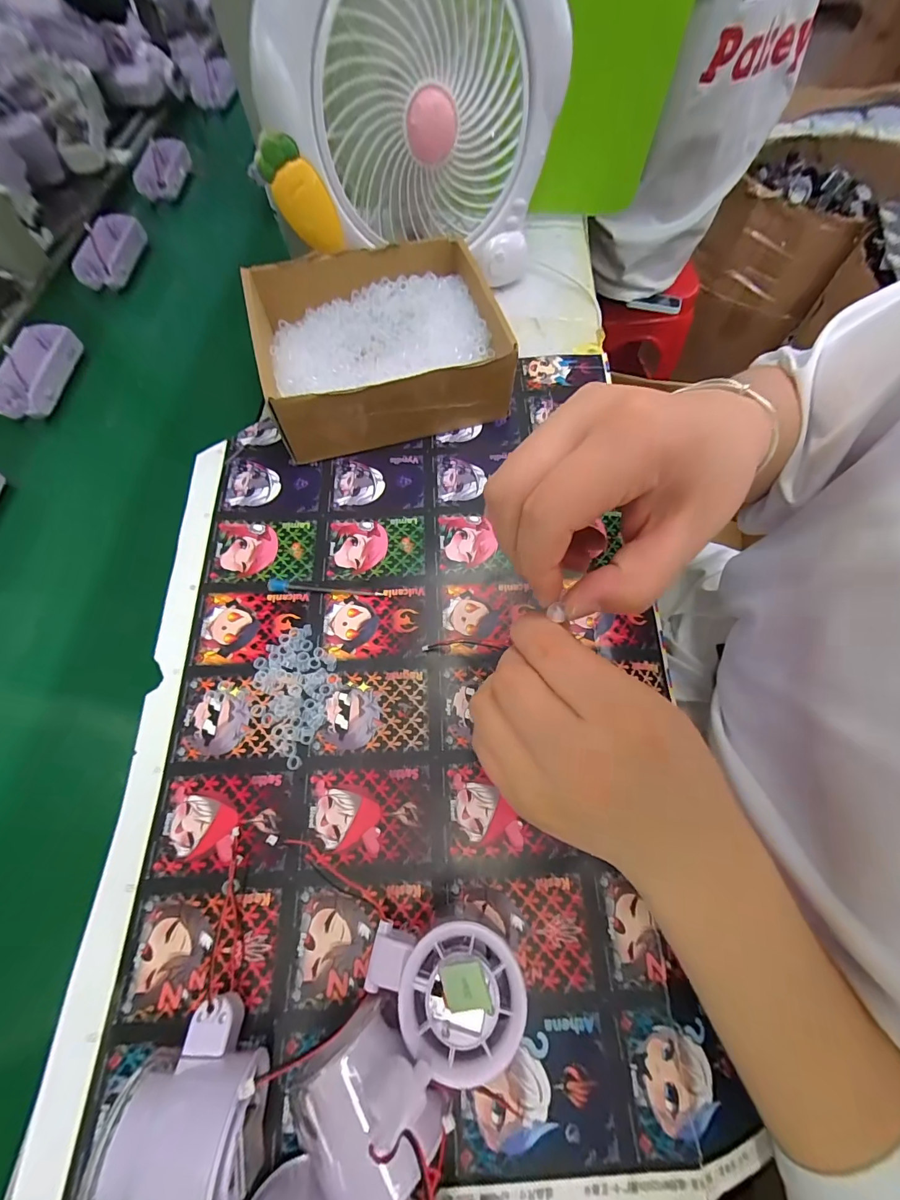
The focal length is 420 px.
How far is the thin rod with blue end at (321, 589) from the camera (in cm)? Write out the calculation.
Opposite edges: (266, 588), (382, 591)
True size ≈ 9.2 cm
Size in pixels = √((382 - 266)² + (591 - 588)²) = 116 px
Distance from the camera = focal length · true size / size in pixels = 420 · 9.2 / 116 = 33.3 cm
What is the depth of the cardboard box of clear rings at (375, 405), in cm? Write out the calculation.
Opposite edges: (258, 376), (509, 325)
True size ≈ 23.7 cm
Size in pixels = √((509 - 258)² + (376 - 325)²) = 256 px
Distance from the camera = focal length · true size / size in pixels = 420 · 23.7 / 256 = 38.9 cm
